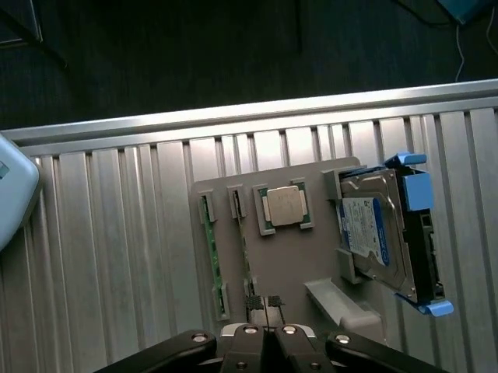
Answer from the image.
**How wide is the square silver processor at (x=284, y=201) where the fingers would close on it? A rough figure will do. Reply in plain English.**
A gripper closing on the square silver processor at (x=284, y=201) needs an opening of about 43 millimetres.

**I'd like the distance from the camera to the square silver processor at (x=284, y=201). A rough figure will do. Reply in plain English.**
The square silver processor at (x=284, y=201) is at a depth of 354 millimetres.

